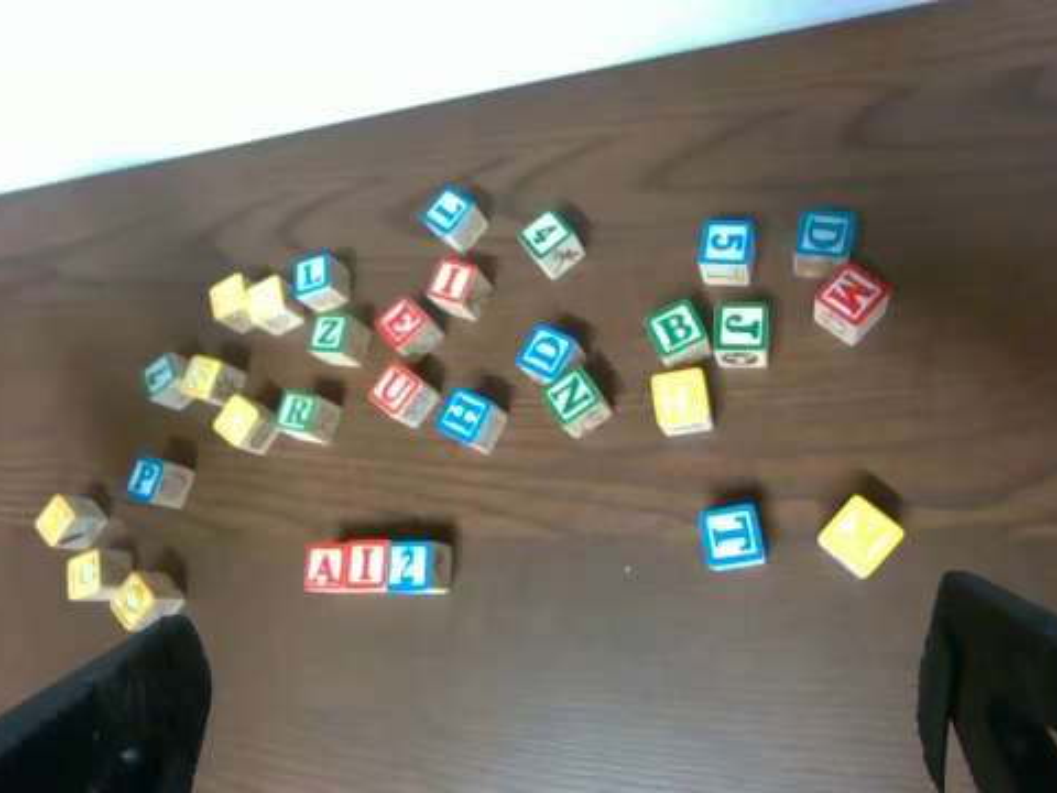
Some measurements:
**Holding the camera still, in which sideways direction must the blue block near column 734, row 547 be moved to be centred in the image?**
left

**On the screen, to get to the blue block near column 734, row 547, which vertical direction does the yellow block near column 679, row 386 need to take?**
down

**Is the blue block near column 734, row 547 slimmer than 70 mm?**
yes

